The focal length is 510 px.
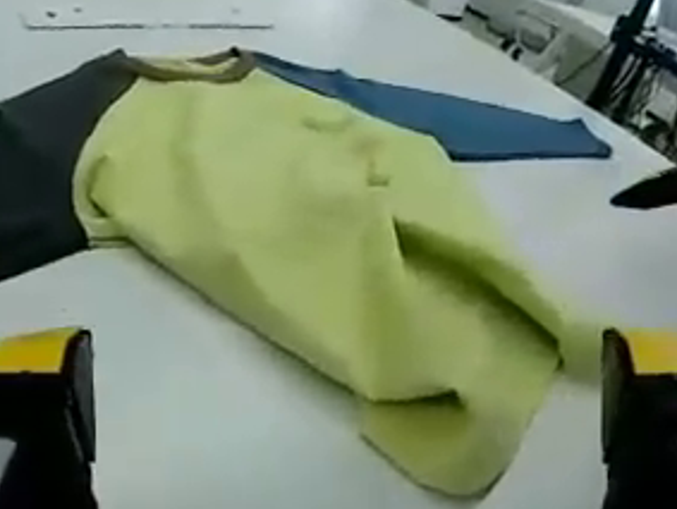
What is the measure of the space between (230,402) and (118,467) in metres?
0.06

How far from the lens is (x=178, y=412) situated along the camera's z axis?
0.630ft

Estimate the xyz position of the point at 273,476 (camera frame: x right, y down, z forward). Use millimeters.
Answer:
(-25, 89, 184)

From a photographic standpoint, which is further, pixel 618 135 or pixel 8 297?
pixel 618 135

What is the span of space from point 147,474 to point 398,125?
362 millimetres

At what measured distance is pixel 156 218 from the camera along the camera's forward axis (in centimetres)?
25.2

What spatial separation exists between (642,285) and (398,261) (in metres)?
0.25

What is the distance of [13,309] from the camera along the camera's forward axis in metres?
0.19

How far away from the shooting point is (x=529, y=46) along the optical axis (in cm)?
273.3

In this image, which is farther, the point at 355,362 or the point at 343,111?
the point at 343,111

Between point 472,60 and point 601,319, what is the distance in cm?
51.2

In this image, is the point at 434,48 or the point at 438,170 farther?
the point at 434,48

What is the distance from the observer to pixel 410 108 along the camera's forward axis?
1.573 feet

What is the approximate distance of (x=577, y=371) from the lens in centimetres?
27.2

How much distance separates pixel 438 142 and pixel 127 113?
266 millimetres

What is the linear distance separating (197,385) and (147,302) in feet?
0.16

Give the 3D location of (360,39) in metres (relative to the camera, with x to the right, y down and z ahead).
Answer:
(0.028, -0.276, 0.610)

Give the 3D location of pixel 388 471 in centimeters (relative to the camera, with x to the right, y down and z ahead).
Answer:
(2.0, 9.4, 20.0)

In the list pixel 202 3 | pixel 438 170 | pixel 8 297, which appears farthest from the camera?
pixel 202 3

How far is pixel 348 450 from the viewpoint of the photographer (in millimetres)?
203

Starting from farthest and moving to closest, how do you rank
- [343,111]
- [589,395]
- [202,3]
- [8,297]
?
[202,3] > [343,111] > [589,395] > [8,297]

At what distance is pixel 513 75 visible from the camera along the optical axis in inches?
27.77

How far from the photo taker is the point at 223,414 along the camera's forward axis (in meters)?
0.20
